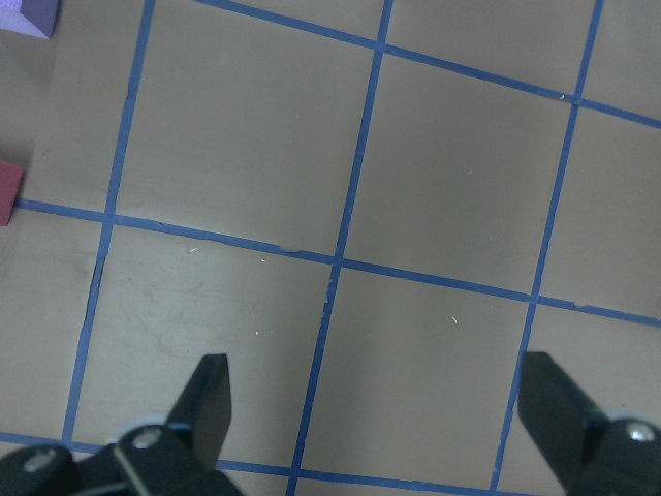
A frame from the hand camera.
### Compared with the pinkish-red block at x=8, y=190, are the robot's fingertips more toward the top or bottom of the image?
bottom

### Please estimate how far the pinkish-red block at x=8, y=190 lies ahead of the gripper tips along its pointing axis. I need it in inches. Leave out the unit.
12

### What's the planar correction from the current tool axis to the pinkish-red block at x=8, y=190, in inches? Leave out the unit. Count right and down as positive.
[-13, -1]

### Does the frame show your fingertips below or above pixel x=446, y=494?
above

